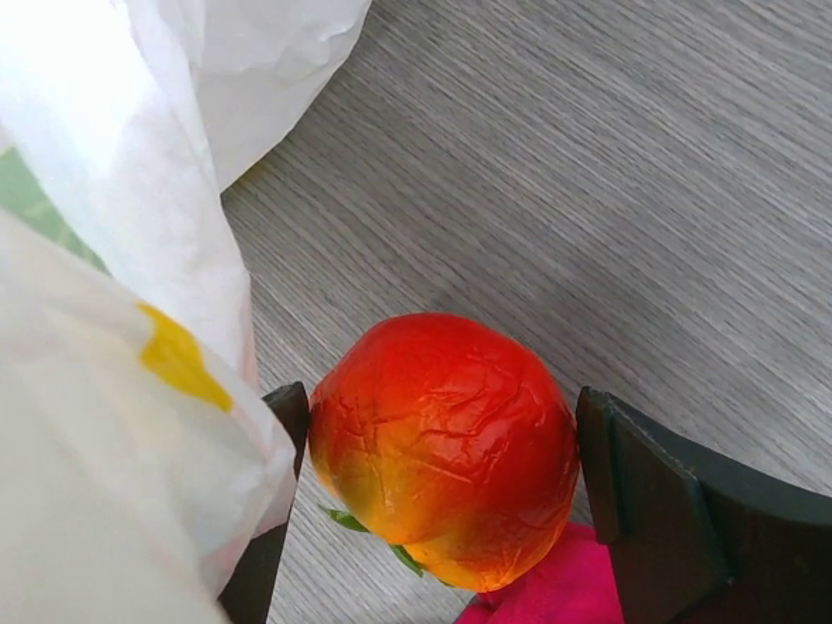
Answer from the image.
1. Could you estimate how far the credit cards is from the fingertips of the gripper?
I can't see the credit cards here.
2. Point to a red-orange round fruit, then give the depth in m.
x=446, y=446, 0.119 m
